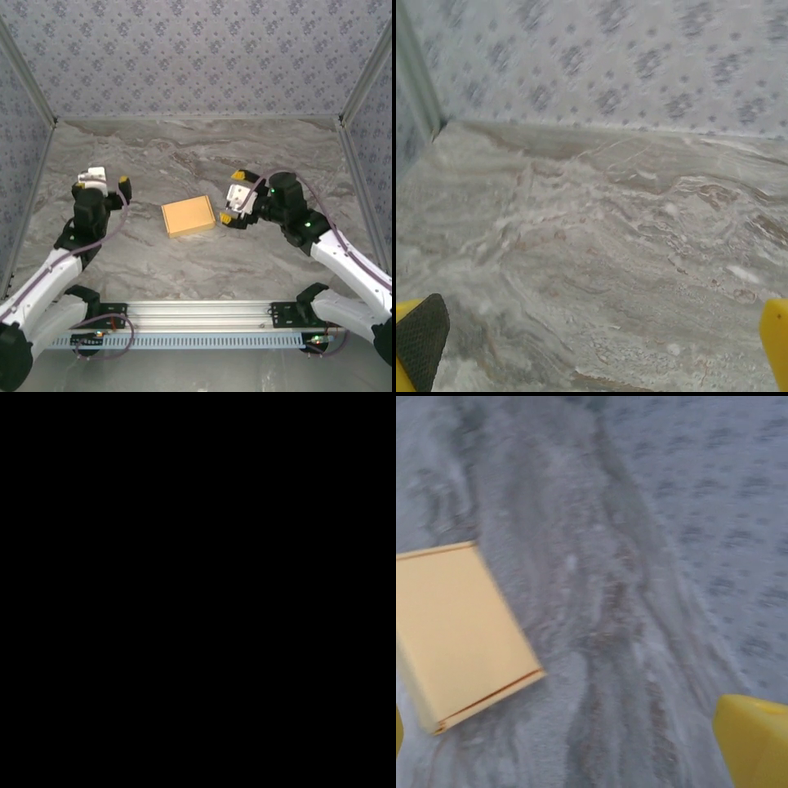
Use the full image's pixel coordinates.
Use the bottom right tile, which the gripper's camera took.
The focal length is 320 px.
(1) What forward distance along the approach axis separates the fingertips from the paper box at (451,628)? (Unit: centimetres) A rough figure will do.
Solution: 16
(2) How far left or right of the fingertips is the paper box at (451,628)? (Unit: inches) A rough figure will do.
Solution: 3 to the left
